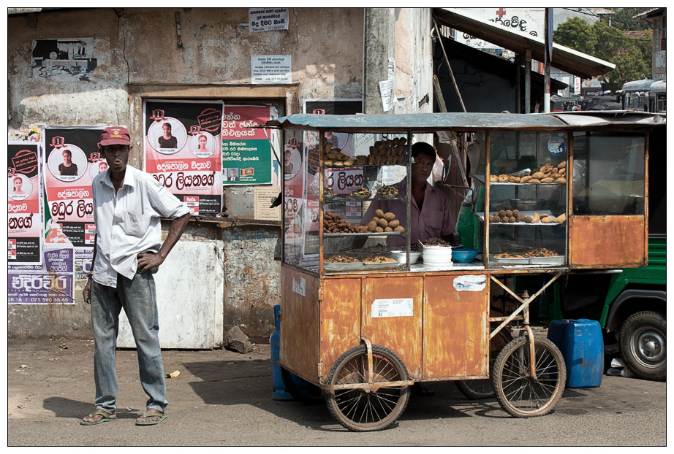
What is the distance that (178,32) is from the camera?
287 inches

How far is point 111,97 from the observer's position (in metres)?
7.34

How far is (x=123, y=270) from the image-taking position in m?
4.75

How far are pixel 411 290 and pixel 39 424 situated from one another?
2.76 m

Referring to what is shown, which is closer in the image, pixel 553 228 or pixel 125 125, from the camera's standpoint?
pixel 553 228

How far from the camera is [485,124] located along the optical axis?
4.80 meters

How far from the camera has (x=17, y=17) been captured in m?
7.22

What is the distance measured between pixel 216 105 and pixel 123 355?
2798 mm

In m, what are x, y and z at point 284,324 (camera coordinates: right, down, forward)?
(-0.40, 0.74, 5.31)

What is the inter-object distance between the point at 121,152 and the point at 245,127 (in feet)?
7.37

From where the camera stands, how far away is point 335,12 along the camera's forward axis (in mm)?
7270

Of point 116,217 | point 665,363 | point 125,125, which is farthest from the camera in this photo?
point 125,125

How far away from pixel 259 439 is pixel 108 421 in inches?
45.9

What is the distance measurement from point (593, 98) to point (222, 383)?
35198mm

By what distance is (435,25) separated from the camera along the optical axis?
38.3ft

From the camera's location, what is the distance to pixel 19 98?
7383mm

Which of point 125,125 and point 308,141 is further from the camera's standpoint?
point 125,125

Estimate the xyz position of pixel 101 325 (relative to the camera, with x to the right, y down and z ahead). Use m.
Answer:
(-1.64, 0.69, 4.85)

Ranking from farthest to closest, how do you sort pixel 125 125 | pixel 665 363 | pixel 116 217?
pixel 125 125
pixel 665 363
pixel 116 217

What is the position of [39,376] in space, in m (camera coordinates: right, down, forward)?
(-2.71, 1.36, 6.33)

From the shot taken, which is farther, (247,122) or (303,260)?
(247,122)

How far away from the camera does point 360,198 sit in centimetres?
507

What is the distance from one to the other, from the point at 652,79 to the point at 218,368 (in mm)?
25667
